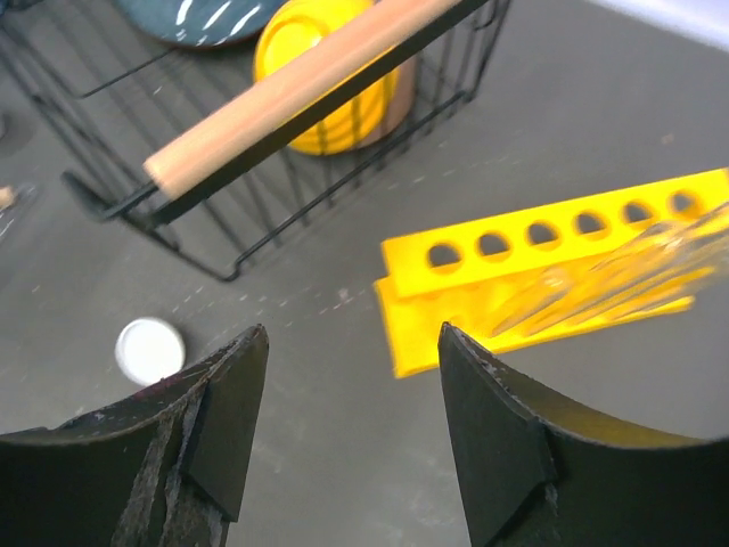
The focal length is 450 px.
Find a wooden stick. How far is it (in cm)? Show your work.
Position in the image: (203, 148)
Edge pixels: (288, 64), (313, 101)
Apparent span = √((313 − 288)² + (101 − 64)²) = 45 px
True span ≈ 1.8 cm
Depth = focal length × true span ÷ apparent span = 450 × 1.8 ÷ 45 = 18.0 cm
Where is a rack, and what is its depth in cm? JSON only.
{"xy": [134, 94], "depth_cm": 41.8}
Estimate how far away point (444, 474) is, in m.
0.321
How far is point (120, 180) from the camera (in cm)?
39.6
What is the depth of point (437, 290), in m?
0.269
